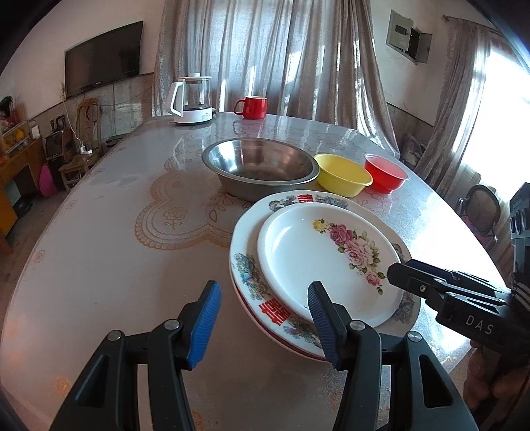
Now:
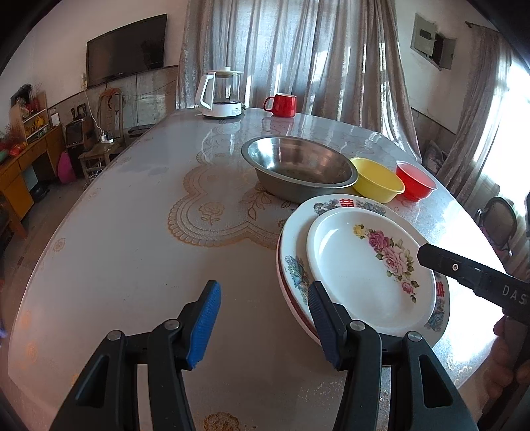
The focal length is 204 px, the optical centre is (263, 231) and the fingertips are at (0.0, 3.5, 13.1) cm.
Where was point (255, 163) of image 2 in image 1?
[214, 167]
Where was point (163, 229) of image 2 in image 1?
[130, 236]
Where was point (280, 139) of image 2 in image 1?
[241, 141]
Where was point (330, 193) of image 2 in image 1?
[289, 190]
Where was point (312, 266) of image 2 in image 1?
[262, 262]
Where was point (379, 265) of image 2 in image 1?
[341, 258]
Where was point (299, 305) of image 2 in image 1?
[246, 301]
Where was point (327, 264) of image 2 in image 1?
[283, 260]
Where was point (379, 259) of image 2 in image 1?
[340, 252]
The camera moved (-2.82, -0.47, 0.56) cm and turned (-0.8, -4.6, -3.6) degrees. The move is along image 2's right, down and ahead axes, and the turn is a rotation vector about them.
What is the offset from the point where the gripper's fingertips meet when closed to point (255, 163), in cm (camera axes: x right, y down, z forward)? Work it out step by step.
Match in image 1: (214, 167)
Lens distortion: too large to triangulate
Depth by eye ≈ 24.4 cm
Right of the camera ≈ -1.0 cm
Down from the camera ≈ -8.5 cm
Offset = (right, down, depth) - fingertips = (-1.0, -8.5, 24.4) - (0.0, 3.5, 13.1) = (-1.0, -12.0, 11.3) cm
Would closing now pinch that exact spot? no
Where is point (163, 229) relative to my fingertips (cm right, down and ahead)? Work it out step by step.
Match in image 1: (130, 236)
Lens distortion: too large to triangulate
Depth by eye ≈ 21.9 cm
Right of the camera ≈ -11.8 cm
Down from the camera ≈ -0.2 cm
Offset = (right, down, depth) - fingertips = (-11.8, -0.2, 21.9) - (0.0, 3.5, 13.1) = (-11.8, -3.7, 8.8) cm
Would closing now pinch that exact spot? no
